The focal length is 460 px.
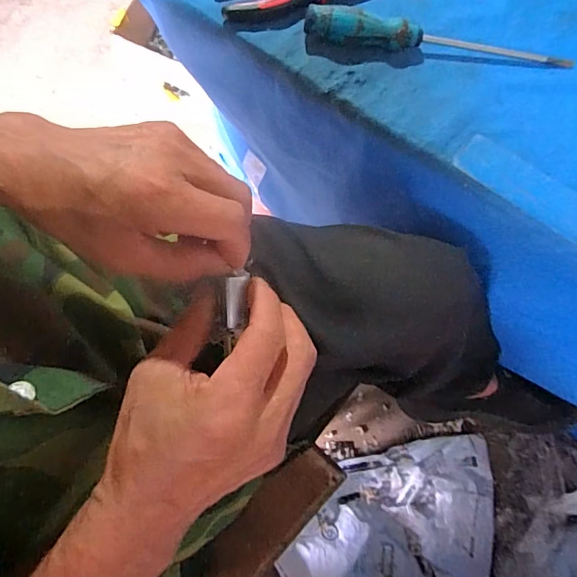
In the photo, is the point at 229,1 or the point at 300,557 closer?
the point at 229,1

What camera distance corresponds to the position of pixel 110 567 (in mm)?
251

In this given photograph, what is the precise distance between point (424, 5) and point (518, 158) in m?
0.18

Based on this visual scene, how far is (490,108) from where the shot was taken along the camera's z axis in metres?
0.41

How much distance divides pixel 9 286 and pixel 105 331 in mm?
73

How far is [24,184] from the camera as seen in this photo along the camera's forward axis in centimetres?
22.0

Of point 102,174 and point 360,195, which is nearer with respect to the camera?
point 102,174

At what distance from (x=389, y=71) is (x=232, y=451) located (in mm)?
351

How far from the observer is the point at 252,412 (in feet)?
0.78

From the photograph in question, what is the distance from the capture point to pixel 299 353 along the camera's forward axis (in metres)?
0.27

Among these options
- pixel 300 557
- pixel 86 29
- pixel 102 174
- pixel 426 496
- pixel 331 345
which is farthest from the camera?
pixel 86 29

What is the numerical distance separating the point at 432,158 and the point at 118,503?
0.34 m

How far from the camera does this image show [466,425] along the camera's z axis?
97.6 centimetres

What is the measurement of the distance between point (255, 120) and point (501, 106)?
0.25m

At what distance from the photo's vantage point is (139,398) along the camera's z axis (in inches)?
9.93

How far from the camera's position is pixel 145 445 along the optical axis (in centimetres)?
24.2

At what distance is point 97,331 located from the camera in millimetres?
333

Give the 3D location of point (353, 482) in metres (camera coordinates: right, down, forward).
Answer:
(0.111, 0.343, 0.917)

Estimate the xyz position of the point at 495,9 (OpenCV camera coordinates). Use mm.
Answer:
(204, -279, 440)

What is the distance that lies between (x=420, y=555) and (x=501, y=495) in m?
0.18

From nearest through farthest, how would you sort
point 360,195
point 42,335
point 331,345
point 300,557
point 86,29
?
1. point 42,335
2. point 331,345
3. point 360,195
4. point 300,557
5. point 86,29

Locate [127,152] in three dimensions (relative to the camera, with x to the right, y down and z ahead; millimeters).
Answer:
(-82, -69, 217)
